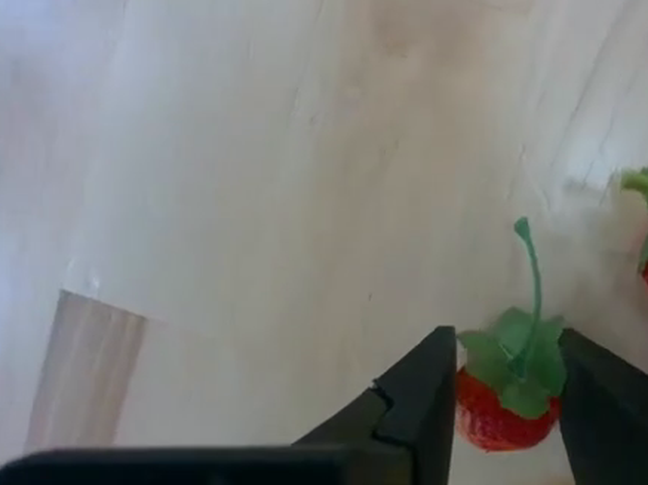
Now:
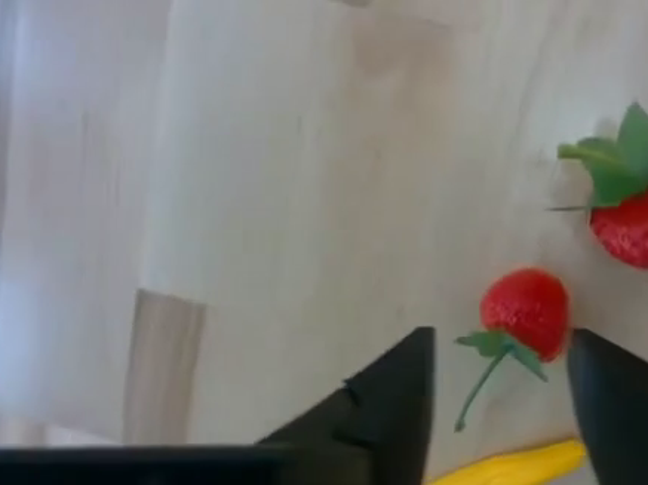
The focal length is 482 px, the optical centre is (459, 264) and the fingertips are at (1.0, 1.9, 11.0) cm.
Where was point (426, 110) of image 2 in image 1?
[447, 105]
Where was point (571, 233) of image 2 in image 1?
[612, 281]
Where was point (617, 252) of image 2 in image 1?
out of view
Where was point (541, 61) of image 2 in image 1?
[601, 61]
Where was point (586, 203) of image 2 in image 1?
[634, 247]
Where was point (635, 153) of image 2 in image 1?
out of view
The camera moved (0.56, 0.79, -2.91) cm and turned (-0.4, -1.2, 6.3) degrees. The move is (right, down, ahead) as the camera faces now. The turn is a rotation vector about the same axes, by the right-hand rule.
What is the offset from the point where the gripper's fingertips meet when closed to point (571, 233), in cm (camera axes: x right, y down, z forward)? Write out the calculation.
In image 1: (612, 281)
Lens distortion: small
Corrected for the turn = (612, 281) rotated by (0.4, 1.2, -6.3) degrees = (624, 260)
Disparity in x = 624 - 571 = 53 px
Pixels from centre = 624 - 459 = 165 px
Depth = (focal length * move right - pixels from centre * move ahead) / disparity = (482 * 0.56 - 165 * (-2.91)) / 53 = (269.92 - (-480.15)) / 53 = 750.07 / 53 = 14.2 cm
Right of the camera = (x - centre x) * depth / focal length = (571 - 459) * 14.2 / 482 = 3.3 cm
Down from the camera = (y - centre y) * depth / focal length = (233 - 264) * 14.2 / 482 = -0.9 cm
Offset = (right, down, depth) - fingertips = (3.3, -0.9, 14.2) - (1.0, 1.9, 11.0) = (2.3, -2.8, 3.2) cm
If I closed now, would that point be between the fingertips? no
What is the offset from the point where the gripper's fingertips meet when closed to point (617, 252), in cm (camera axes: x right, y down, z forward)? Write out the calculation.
In image 1: out of view, so can't triangulate
Depth ~ 12.5 cm
Right of the camera = (x - centre x) * depth / focal length = (617 - 459) * 12.5 / 482 = 4.1 cm
Down from the camera = (y - centre y) * depth / focal length = (252 - 264) * 12.5 / 482 = -0.3 cm
Offset = (right, down, depth) - fingertips = (4.1, -0.3, 12.5) - (1.0, 1.9, 11.0) = (3.1, -2.2, 1.5) cm
If I closed now, would that point be between the fingertips? no
